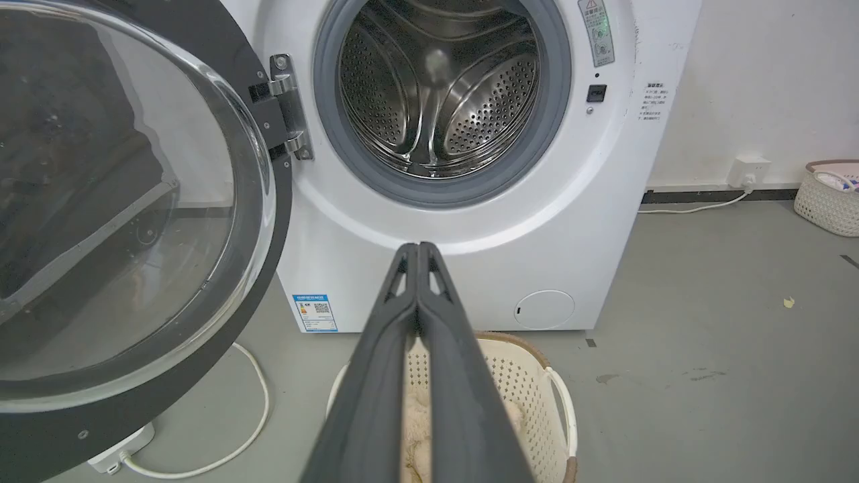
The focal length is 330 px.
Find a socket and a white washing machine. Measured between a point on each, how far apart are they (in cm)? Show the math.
Socket: pixel (749, 165), depth: about 94.9 cm
White washing machine: pixel (487, 104), depth: about 76.3 cm
Offset across the image: about 85.4 cm
Depth offset = 94.9 - 76.3 = 18.6 cm
Distance = sqrt(offset across the image^2 + depth offset^2) = sqrt(85.4^2 + 18.6^2) = 87.4 cm
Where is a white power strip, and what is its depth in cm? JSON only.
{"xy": [105, 463], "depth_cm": 49.8}
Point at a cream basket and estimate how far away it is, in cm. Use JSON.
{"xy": [526, 378], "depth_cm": 50.0}
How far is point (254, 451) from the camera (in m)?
0.53
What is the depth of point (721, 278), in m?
0.78
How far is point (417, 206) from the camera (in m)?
0.53
